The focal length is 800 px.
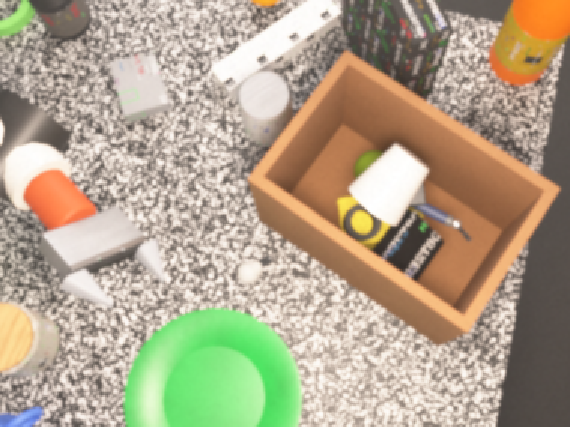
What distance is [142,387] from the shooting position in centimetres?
108.5

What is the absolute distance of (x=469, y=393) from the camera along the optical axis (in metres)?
1.08

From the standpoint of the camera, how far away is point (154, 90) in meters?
1.16

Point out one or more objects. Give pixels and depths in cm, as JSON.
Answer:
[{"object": "box", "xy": [391, 3], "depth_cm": 90.6}, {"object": "jar", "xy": [11, 340], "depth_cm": 100.5}]

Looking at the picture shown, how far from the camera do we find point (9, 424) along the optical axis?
39.59 inches

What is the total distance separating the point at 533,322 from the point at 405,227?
104.3 cm

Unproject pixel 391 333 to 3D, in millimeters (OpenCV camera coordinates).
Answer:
(146, 162, 1101)

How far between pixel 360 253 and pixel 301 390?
0.26 meters

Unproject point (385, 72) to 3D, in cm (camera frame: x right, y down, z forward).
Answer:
(13.5, -18.8, 106.2)

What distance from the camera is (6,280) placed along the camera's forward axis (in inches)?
44.74

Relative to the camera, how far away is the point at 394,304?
3.353 ft

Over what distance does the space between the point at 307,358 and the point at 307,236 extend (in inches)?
7.53

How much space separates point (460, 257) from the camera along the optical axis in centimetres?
111.7

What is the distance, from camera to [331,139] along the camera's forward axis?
3.817 feet
